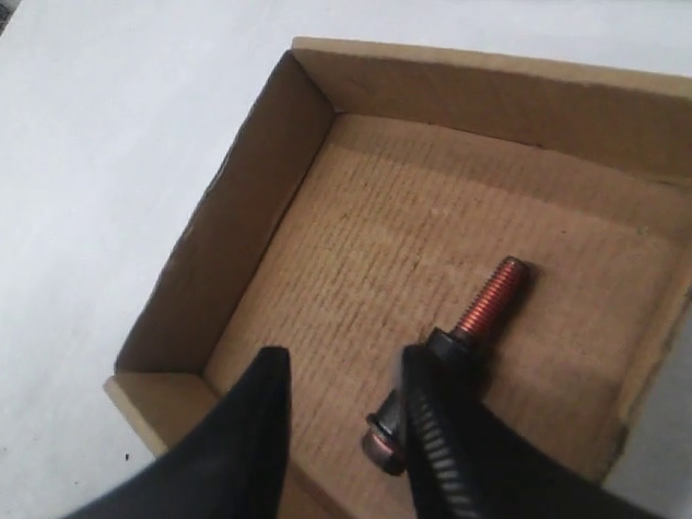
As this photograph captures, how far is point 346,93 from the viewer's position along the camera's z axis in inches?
8.54

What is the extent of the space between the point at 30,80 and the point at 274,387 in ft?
1.594

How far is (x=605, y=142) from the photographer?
154mm

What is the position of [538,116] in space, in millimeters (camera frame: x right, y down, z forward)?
(58, -43, 161)

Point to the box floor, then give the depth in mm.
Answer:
[355,249], 208 mm

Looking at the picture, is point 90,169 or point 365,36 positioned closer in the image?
point 365,36

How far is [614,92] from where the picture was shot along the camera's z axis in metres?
0.132

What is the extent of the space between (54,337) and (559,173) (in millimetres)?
280

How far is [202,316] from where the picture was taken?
0.226m

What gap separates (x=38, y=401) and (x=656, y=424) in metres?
0.292

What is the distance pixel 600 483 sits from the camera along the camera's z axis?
0.127 metres

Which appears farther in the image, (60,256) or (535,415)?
(60,256)

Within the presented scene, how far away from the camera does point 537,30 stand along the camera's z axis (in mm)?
195

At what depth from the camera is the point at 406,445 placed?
0.114 m

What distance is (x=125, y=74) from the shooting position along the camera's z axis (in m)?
0.368

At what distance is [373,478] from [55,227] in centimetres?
28.0

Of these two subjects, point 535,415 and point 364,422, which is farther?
point 364,422

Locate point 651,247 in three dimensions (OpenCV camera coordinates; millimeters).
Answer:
(86, -3, 151)
